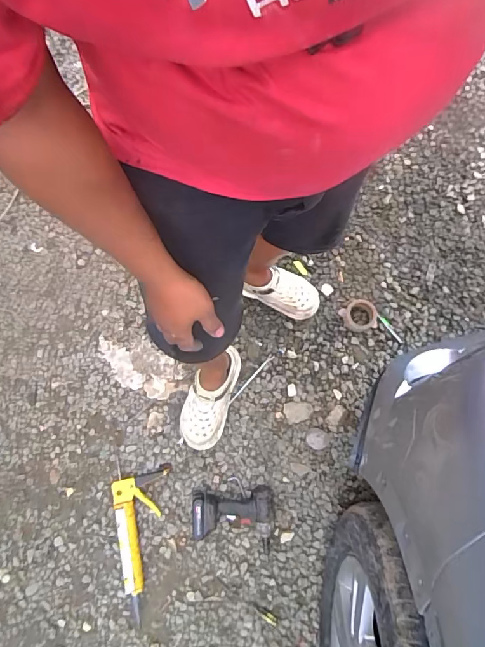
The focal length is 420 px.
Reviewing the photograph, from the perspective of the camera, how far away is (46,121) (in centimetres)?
35.8

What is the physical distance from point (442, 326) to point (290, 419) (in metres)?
0.559

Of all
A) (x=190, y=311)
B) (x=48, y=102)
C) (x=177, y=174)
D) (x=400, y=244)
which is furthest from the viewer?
(x=400, y=244)

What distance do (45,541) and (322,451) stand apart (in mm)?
821

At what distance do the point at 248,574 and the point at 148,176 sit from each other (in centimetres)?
109.8

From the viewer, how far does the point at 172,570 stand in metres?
1.164

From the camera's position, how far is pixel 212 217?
0.560 m

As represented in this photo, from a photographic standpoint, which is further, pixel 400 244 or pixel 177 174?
pixel 400 244

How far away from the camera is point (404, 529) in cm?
66.2

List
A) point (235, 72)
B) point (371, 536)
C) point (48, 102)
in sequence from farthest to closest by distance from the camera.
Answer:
point (371, 536), point (48, 102), point (235, 72)

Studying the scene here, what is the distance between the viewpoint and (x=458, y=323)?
1.311 meters

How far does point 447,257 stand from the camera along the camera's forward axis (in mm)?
1361

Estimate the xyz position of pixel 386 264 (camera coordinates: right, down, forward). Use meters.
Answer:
(0.467, -0.193, 1.362)

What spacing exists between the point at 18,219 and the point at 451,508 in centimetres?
145.6

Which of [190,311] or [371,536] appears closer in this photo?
[190,311]

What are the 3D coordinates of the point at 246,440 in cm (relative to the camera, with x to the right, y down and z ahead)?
(1.2, 34.4, 124.0)

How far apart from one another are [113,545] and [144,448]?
269 millimetres

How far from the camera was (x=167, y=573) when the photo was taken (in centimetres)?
116.1

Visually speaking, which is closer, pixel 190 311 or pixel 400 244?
pixel 190 311

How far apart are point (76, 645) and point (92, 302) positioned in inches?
37.54

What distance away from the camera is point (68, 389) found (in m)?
1.277

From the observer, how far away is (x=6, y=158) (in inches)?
13.74

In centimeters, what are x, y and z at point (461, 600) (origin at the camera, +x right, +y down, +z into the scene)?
(26.2, 33.2, 50.2)
